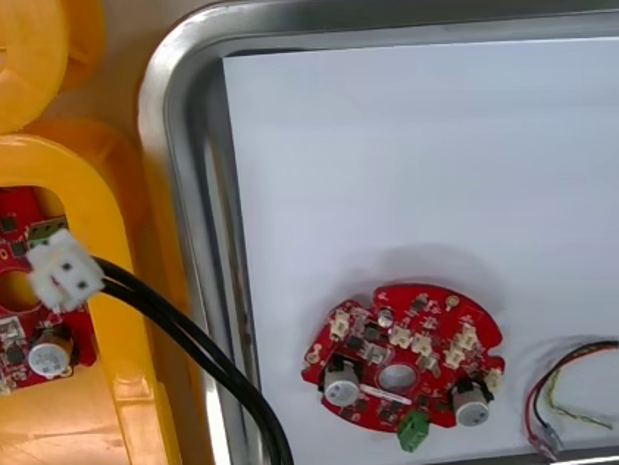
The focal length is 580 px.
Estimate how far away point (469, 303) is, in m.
0.25
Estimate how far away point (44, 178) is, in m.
0.17
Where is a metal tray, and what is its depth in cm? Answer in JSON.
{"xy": [184, 112], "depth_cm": 20.6}
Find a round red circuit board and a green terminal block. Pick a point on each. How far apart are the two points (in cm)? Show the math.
Round red circuit board: pixel (399, 355), depth ~ 26.9 cm
Green terminal block: pixel (413, 430), depth ~ 28.2 cm
Offset in the image plane ~ 3.9 cm
Depth offset = 28.2 - 26.9 = 1.3 cm
Distance = sqrt(offset in the image plane**2 + depth offset**2) = sqrt(3.9**2 + 1.3**2) = 4.1 cm
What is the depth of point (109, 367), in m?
0.20
